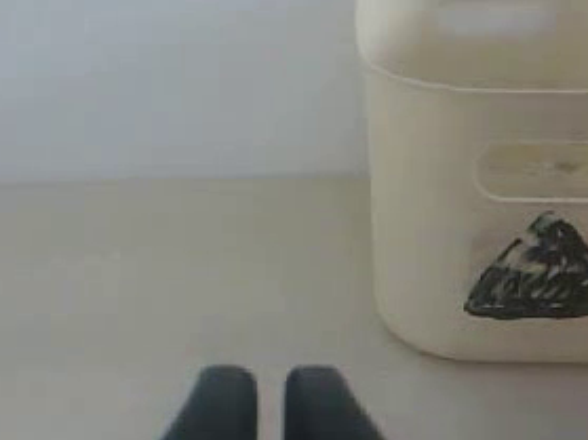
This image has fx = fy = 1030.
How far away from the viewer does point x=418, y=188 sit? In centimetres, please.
45.6 cm
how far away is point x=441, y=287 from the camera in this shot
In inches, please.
18.8 in
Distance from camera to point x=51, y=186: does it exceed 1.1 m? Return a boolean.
False
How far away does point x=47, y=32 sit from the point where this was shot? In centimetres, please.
64.2 cm
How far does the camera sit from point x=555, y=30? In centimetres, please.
63.9 cm
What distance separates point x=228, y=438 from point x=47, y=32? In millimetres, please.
582 mm
